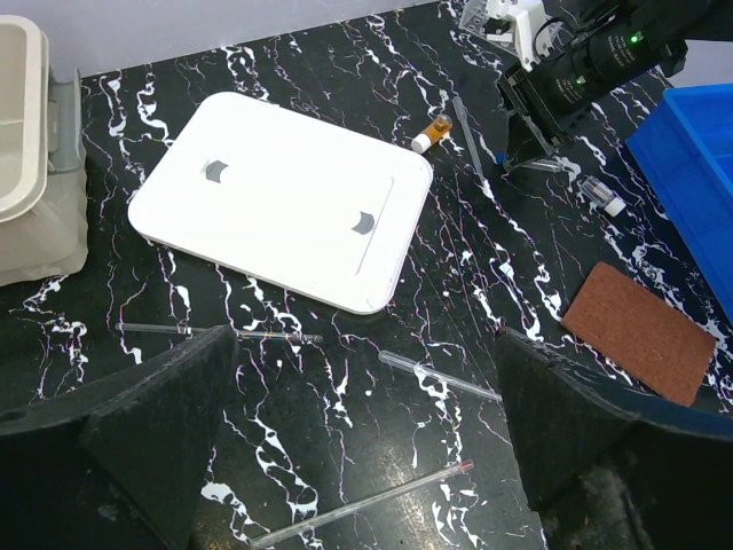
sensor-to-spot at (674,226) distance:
21.9 inches
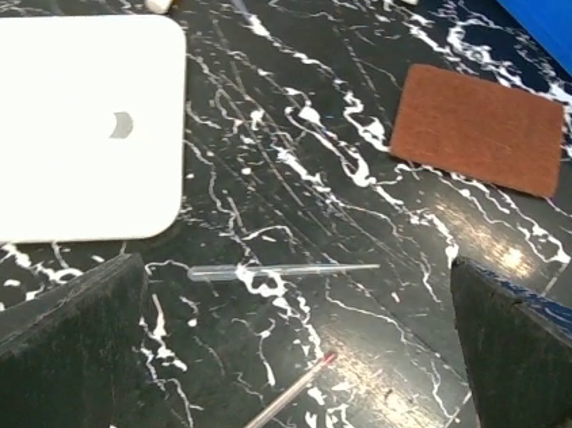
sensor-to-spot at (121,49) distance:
19.4 inches
